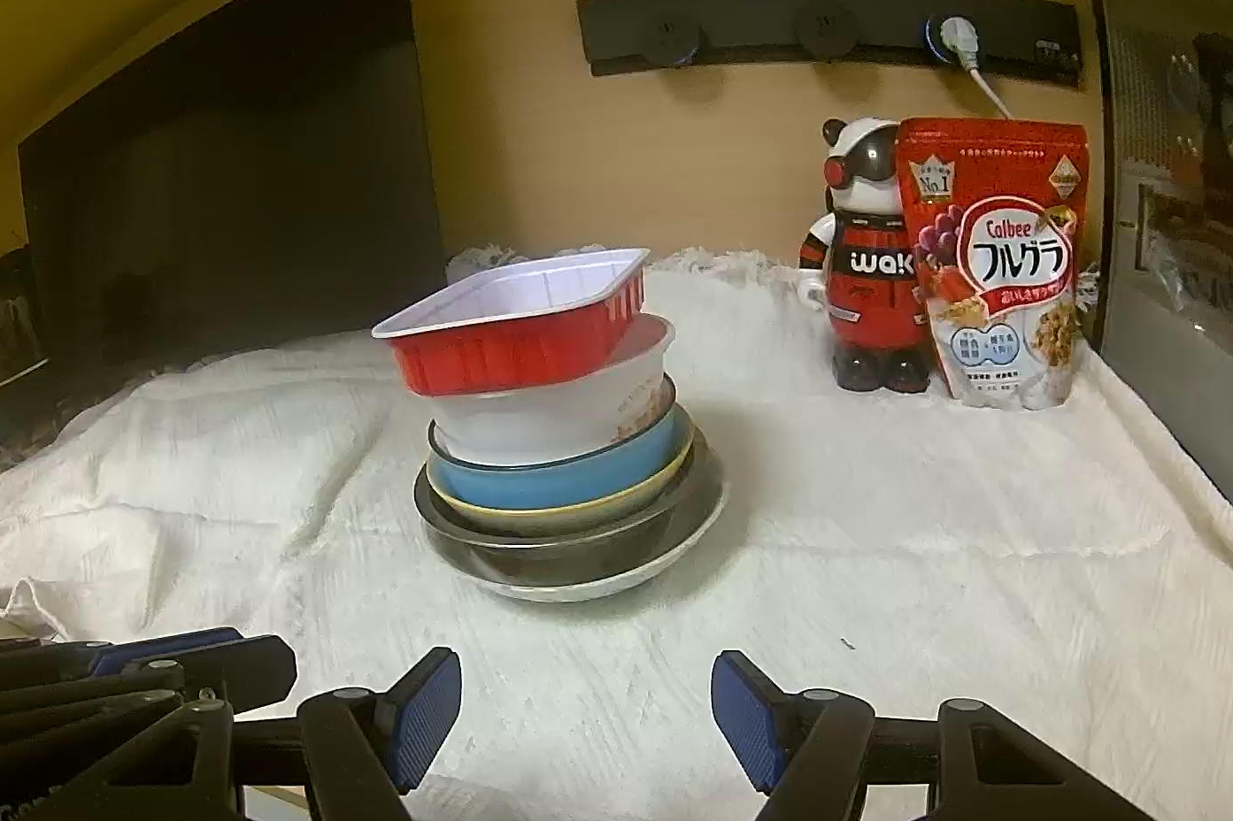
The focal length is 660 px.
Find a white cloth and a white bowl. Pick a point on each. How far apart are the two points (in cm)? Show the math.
White cloth: pixel (907, 553), depth ~ 35.6 cm
White bowl: pixel (553, 422), depth ~ 31.0 cm
Gap across the image ~ 21.5 cm
Depth gap = 35.6 - 31.0 = 4.6 cm
Distance = sqrt(gap across the image**2 + depth gap**2) = sqrt(21.5**2 + 4.6**2) = 22.0 cm
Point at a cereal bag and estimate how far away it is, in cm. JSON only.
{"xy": [996, 194], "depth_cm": 42.6}
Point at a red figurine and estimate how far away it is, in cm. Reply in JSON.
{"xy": [867, 282], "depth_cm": 48.6}
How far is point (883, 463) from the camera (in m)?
0.442
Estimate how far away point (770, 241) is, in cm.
61.0
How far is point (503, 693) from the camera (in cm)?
31.9
